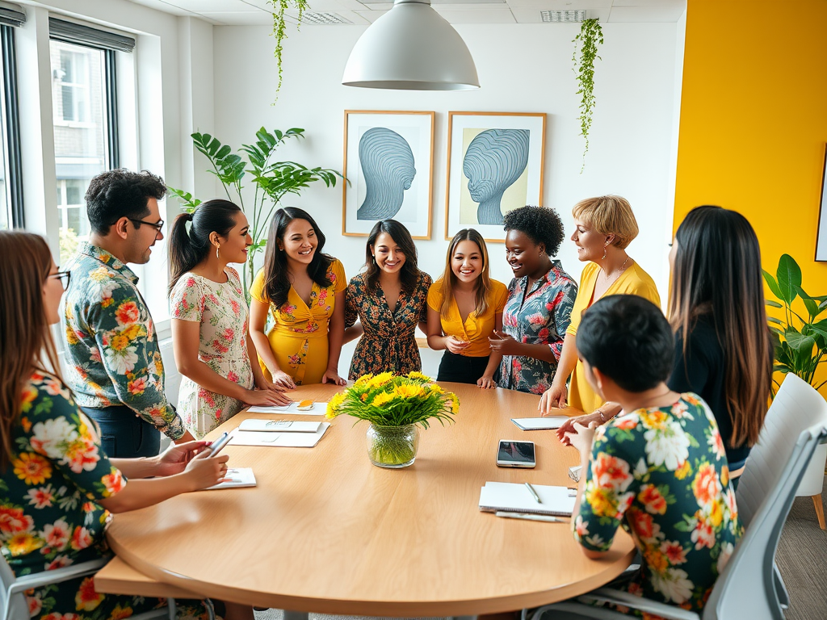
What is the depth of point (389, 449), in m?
2.078
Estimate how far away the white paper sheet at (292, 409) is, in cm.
264.8
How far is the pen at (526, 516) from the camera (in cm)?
176.1
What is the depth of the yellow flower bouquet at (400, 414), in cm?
202.3
